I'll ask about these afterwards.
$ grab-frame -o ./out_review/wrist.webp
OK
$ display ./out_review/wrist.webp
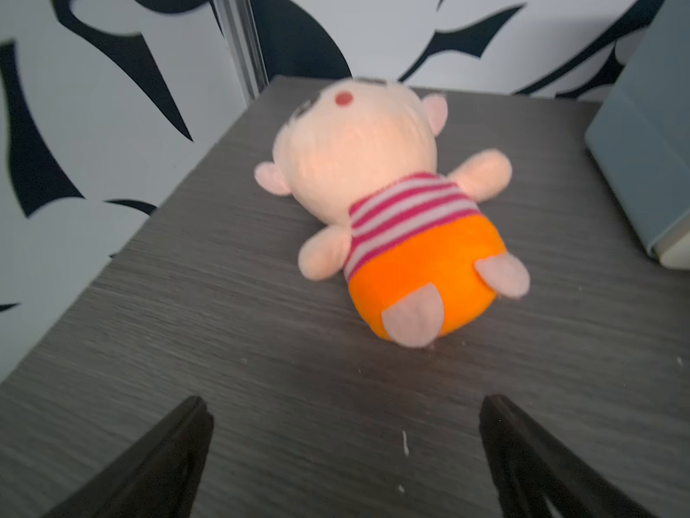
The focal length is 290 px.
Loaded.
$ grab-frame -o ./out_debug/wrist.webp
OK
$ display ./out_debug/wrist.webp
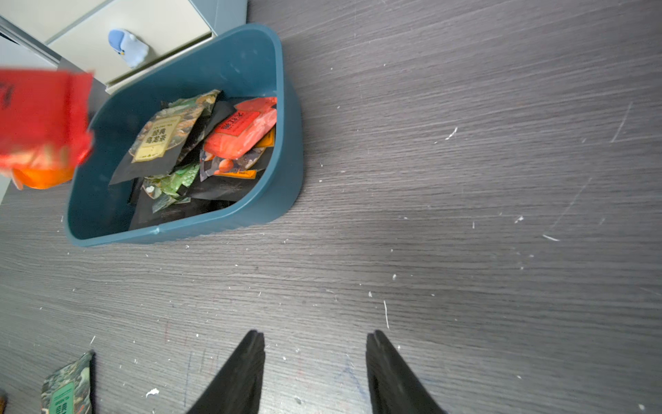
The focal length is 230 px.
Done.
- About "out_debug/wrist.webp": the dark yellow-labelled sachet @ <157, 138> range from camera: 21.0 centimetres
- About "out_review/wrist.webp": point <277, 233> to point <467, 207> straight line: 15.1 centimetres
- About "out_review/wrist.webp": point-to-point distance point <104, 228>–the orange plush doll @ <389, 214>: 29.1 centimetres
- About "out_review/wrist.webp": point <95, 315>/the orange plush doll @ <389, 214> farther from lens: Point <95, 315>
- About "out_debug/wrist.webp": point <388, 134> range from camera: 19.7 centimetres
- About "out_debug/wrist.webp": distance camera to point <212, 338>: 20.6 centimetres
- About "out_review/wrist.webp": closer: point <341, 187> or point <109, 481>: Point <109, 481>
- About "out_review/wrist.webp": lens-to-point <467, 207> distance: 15.7 centimetres
